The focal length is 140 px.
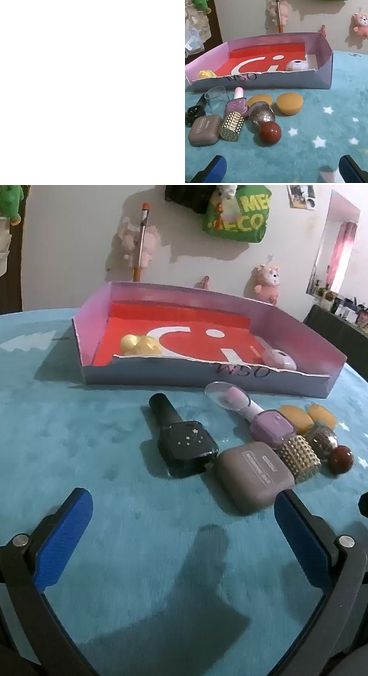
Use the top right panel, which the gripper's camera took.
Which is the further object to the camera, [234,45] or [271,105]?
[234,45]

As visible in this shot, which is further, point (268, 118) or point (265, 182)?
point (268, 118)

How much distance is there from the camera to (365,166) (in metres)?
0.10

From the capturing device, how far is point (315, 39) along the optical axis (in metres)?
0.39

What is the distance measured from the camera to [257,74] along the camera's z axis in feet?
0.75

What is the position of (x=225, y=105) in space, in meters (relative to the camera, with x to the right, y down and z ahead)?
(-0.086, 0.021, 0.217)

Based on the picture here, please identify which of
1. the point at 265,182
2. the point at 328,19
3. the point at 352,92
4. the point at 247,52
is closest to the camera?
the point at 265,182

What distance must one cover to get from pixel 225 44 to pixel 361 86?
0.42 m

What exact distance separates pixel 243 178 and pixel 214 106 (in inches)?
5.15

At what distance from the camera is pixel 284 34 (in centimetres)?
39.7

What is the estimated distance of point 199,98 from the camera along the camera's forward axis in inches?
10.57

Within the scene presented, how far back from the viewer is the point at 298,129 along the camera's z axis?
161mm

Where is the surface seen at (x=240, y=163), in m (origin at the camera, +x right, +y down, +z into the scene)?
(-0.041, 0.076, 0.130)

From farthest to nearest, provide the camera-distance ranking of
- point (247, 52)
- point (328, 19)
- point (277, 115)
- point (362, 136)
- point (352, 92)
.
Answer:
point (328, 19)
point (247, 52)
point (352, 92)
point (277, 115)
point (362, 136)

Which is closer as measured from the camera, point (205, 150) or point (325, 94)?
point (205, 150)

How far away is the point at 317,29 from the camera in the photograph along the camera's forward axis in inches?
45.73

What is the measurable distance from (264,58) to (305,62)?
167 millimetres

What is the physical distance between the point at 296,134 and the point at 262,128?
0.136 feet

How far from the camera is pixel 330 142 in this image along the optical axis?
137mm

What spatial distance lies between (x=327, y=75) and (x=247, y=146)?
0.16 meters

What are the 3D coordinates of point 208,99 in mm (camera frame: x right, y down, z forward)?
(-106, 8, 196)

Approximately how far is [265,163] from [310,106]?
0.11 m

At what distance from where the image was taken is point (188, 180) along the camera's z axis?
11.1 cm
